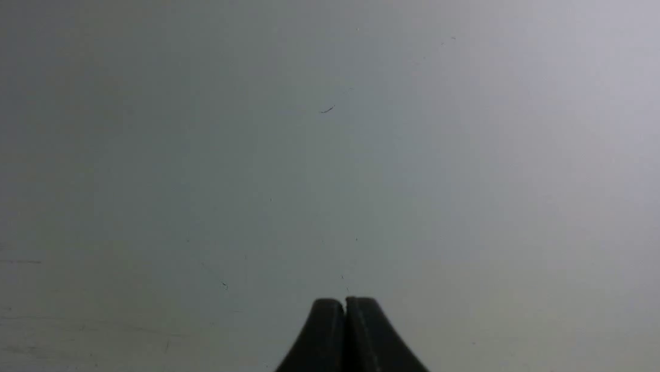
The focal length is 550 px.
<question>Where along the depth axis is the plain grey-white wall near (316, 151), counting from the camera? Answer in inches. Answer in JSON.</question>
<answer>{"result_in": 30.9}</answer>
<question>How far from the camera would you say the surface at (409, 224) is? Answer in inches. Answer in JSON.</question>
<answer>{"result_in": 30.5}</answer>
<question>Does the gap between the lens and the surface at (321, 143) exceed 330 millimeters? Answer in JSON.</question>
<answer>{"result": true}</answer>
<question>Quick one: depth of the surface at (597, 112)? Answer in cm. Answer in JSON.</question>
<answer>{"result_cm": 69.6}</answer>
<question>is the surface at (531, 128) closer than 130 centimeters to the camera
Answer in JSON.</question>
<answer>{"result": true}</answer>
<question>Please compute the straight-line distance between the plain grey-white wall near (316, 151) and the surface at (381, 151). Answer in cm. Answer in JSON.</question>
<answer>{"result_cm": 9.4}</answer>
